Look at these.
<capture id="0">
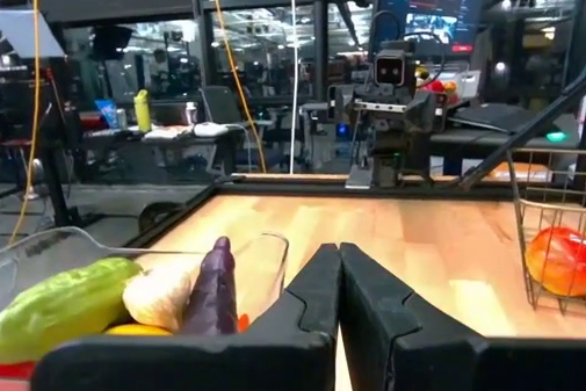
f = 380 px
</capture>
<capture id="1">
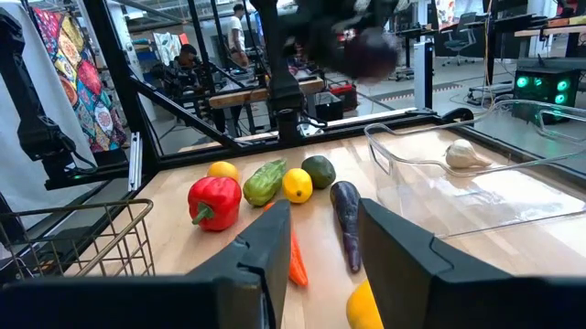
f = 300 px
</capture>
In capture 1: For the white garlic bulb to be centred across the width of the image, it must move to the left.
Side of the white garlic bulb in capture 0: left.
